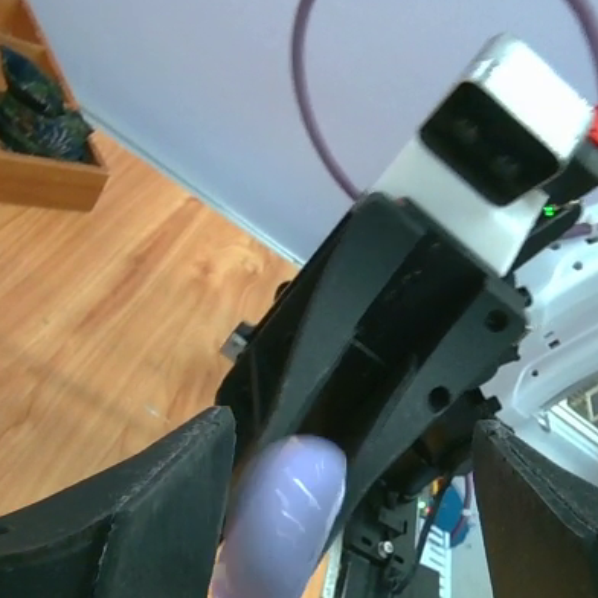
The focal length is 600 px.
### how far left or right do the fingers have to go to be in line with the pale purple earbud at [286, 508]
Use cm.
left 1.5

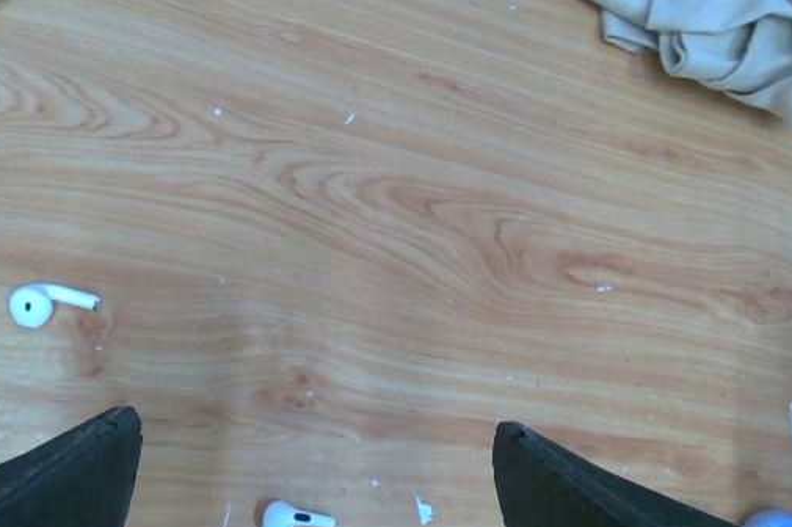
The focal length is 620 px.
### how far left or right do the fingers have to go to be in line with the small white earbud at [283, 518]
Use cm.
left 1.3

